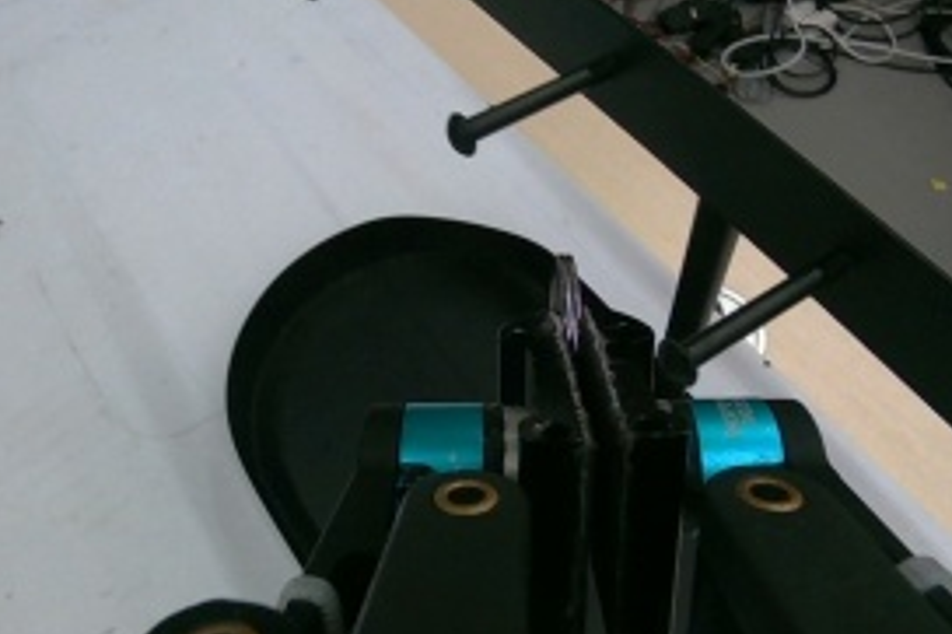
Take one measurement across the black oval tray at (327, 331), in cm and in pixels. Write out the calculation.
True span ~ 14.8 cm
Edges: (242, 458), (512, 235)
Apparent span = sqrt((512 - 242)**2 + (458 - 235)**2) = 350 px
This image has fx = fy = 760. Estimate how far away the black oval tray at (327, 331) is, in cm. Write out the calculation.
Depth = focal length * true span / apparent span = 760 * 14.8 / 350 = 32.1 cm
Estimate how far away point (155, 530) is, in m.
0.307
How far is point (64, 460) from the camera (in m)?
0.322
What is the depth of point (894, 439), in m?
0.327
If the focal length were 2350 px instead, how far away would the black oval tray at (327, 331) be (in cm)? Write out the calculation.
Depth = focal length * true span / apparent span = 2350 * 14.8 / 350 = 99.4 cm
